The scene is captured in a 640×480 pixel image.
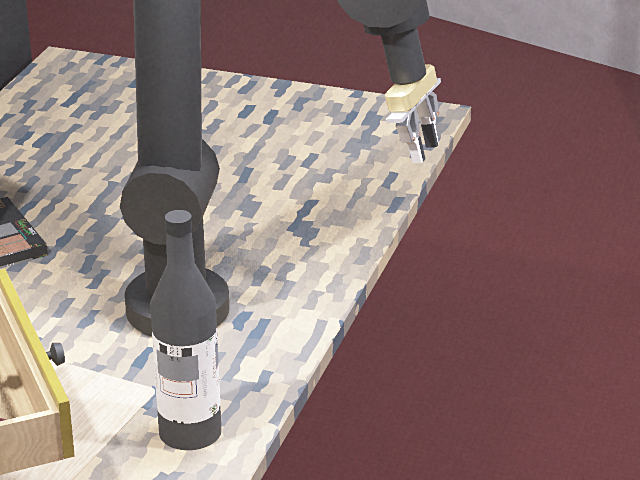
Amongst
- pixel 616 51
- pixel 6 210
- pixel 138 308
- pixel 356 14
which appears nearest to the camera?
pixel 356 14

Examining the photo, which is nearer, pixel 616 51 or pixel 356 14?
pixel 356 14

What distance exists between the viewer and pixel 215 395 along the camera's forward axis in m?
2.199

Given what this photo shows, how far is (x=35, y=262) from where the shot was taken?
2.585 m

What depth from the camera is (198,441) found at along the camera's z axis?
2.210 m

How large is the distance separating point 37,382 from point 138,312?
1.304ft

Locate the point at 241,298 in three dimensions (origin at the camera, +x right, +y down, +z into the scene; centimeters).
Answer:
(-10.6, 7.9, 250.1)

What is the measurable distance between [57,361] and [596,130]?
116.54 inches

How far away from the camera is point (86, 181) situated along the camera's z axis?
2.783 metres

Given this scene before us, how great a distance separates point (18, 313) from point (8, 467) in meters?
0.207

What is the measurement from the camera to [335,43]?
17.483ft

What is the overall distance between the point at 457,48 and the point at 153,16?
3.149 meters

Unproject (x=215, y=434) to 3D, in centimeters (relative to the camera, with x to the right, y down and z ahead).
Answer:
(-12.5, 23.3, 222.4)

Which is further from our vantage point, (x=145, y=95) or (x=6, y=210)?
(x=6, y=210)

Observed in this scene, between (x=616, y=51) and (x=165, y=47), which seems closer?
(x=165, y=47)

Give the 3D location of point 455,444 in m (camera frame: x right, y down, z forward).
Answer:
(0.270, 0.408, 3.705)

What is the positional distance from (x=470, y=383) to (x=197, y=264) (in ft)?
5.167

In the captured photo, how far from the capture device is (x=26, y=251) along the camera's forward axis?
2581mm

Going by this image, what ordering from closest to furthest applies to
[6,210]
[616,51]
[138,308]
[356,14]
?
[356,14], [138,308], [6,210], [616,51]

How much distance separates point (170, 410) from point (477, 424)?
5.434 ft

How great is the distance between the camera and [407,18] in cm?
216.0

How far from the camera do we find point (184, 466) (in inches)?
86.16

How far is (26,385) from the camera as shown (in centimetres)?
210.4
